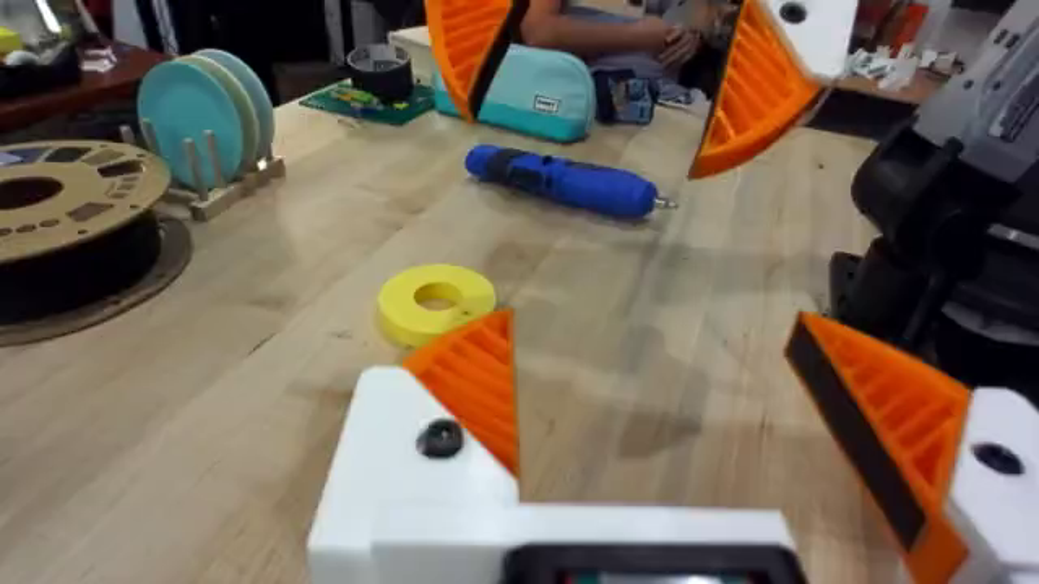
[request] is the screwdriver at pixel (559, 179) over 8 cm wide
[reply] no
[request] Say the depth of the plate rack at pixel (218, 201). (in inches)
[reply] The depth is 22.1 in.
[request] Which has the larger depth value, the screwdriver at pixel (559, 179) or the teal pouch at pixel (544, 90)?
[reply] The farther one is the teal pouch.
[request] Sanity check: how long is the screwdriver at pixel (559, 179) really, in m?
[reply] Best guess, 0.227 m.
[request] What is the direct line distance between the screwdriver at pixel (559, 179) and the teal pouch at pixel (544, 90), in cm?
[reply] About 20.6 cm apart.
